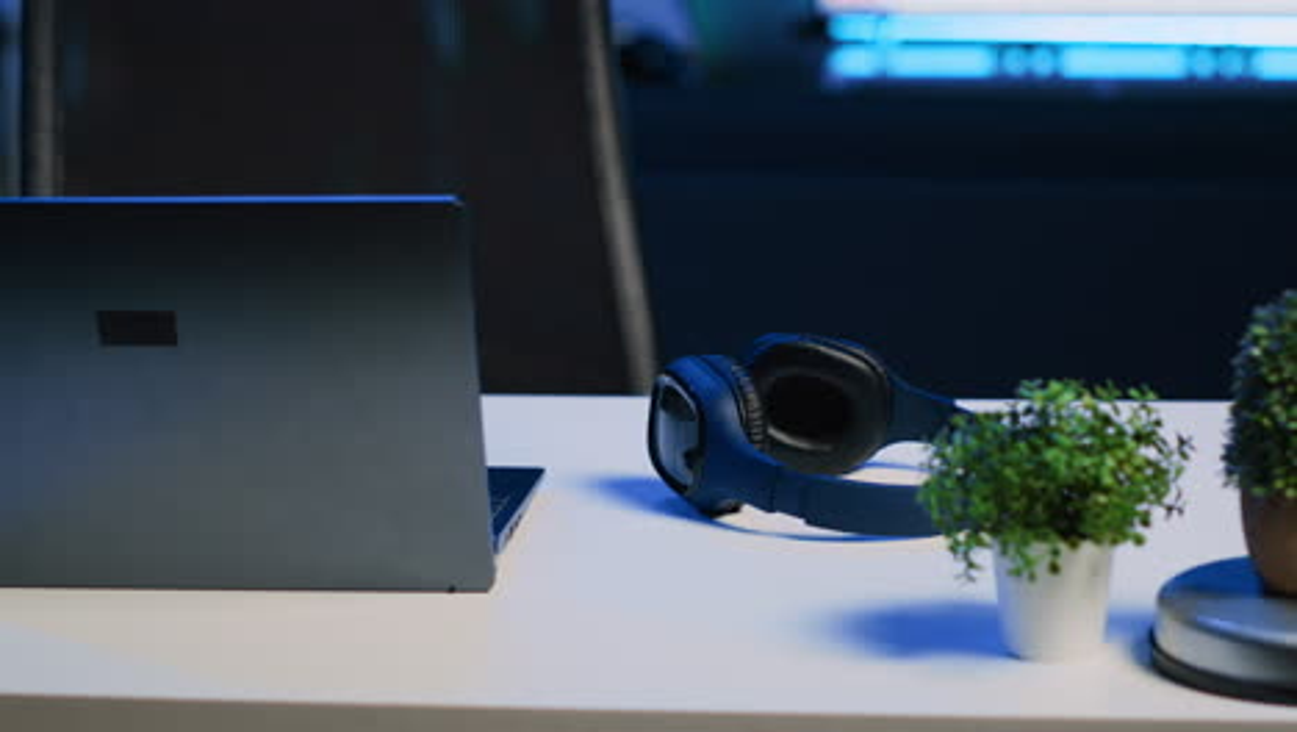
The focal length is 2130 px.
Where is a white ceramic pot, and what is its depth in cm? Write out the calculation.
Location: (1057, 605)
Opposite edges: (1004, 641), (1109, 569)
Size in the image = sqrt((1109 - 1004)^2 + (641 - 569)^2) = 127 px
Physical size ≈ 6.1 cm
Distance from the camera = focal length * physical size / size in the image = 2130 * 6.1 / 127 = 102.3 cm
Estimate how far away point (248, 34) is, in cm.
196.3
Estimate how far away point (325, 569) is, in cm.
111.0
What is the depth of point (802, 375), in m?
1.379
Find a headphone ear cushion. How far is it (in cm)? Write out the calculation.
Location: (821, 400)
Opposite edges: (757, 342), (871, 453)
Size in the image = sqrt((871 - 757)^2 + (453 - 342)^2) = 159 px
Physical size ≈ 10.3 cm
Distance from the camera = focal length * physical size / size in the image = 2130 * 10.3 / 159 = 138.0 cm
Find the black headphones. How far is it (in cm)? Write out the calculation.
Location: (791, 433)
Opposite edges: (649, 417), (929, 439)
Size in the image = sqrt((929 - 649)^2 + (439 - 417)^2) = 281 px
Physical size ≈ 17.0 cm
Distance from the camera = focal length * physical size / size in the image = 2130 * 17.0 / 281 = 128.9 cm
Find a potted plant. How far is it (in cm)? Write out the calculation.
Location: (1054, 503)
Opposite edges: (1004, 639), (1096, 386)
Size in the image = sqrt((1096 - 1004)^2 + (639 - 386)^2) = 269 px
Physical size ≈ 12.6 cm
Distance from the camera = focal length * physical size / size in the image = 2130 * 12.6 / 269 = 99.8 cm
